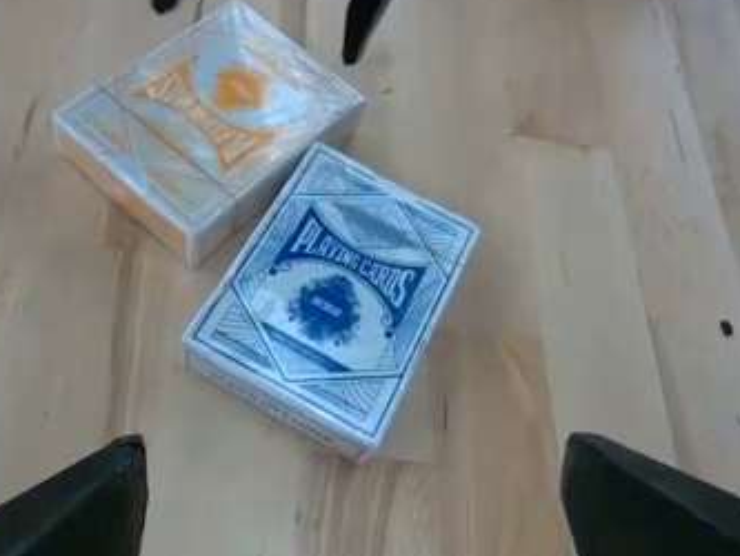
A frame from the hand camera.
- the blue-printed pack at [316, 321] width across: 6 centimetres.
